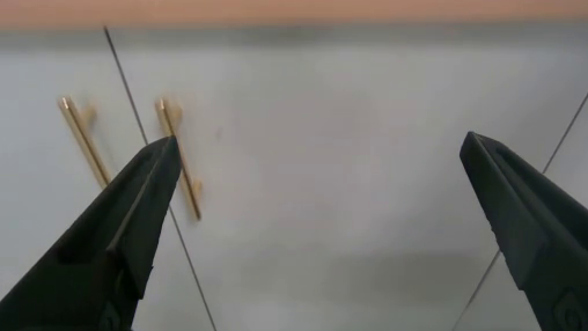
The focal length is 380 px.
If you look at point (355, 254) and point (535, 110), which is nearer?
point (535, 110)

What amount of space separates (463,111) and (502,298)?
0.43m

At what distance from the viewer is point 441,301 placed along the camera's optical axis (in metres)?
0.62

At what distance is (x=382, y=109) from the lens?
335mm

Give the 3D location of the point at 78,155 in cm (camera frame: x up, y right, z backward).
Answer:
(1.0, -21.1, -37.1)

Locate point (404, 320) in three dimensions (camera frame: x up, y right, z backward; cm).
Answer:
(-27.6, 19.8, -67.9)

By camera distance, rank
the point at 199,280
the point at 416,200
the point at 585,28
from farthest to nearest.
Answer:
1. the point at 199,280
2. the point at 416,200
3. the point at 585,28

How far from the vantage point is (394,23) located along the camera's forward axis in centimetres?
27.8

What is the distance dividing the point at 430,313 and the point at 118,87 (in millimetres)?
604

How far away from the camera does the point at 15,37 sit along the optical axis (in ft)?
0.93

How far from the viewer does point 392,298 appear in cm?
60.8

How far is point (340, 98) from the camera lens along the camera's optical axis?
1.071 ft

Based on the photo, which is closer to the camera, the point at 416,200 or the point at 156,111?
the point at 156,111

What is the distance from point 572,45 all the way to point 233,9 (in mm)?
263

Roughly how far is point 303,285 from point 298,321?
0.460 feet

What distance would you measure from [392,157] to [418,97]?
2.85 inches

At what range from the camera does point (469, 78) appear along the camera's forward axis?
313mm

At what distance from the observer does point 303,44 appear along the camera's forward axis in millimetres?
289

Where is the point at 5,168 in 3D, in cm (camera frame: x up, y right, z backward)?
(-0.3, -29.0, -38.1)

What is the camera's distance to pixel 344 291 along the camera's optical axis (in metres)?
0.59

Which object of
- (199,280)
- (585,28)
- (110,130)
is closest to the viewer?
(585,28)

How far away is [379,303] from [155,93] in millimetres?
491

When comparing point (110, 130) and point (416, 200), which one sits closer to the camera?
point (110, 130)
